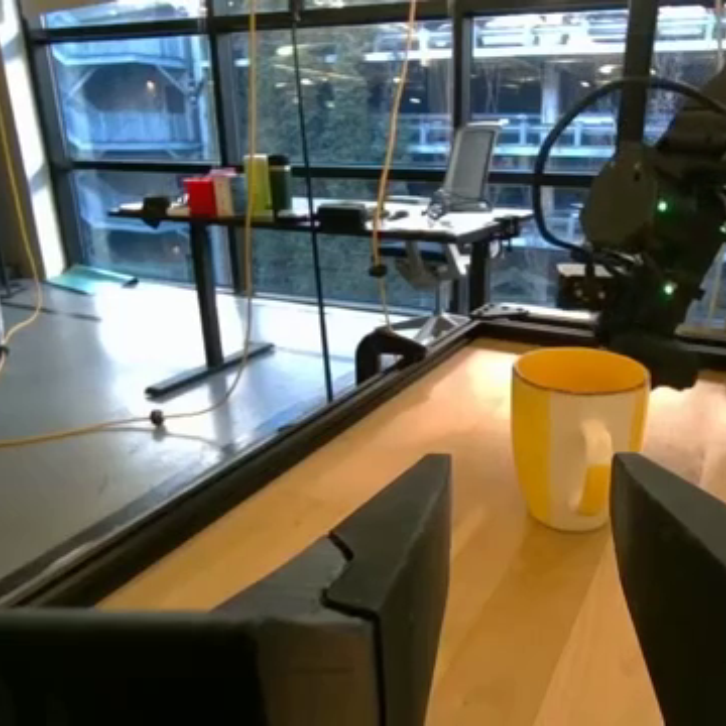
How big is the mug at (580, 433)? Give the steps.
True size ≈ 12.1 cm
Opposite edges: (580, 349), (580, 529)
Apparent size = 529 - 349 = 180 px
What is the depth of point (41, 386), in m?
2.917
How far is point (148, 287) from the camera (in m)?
4.555
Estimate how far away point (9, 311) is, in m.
3.971
